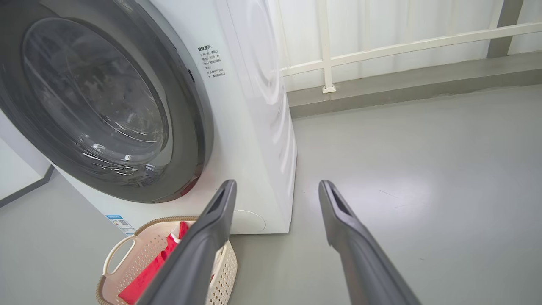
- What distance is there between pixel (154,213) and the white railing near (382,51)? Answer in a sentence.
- In the real scene, pixel (154,213) and the white railing near (382,51) are separated by 52.4 in, point to point.
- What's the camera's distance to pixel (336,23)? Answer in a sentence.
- Pixel (336,23) sits 43.4 in from the camera.
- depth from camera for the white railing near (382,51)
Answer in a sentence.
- The distance from the camera to the white railing near (382,51) comes out to 43.8 in.
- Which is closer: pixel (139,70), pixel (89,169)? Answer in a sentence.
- Between pixel (89,169) and pixel (139,70), the nearer to the camera turns out to be pixel (139,70).
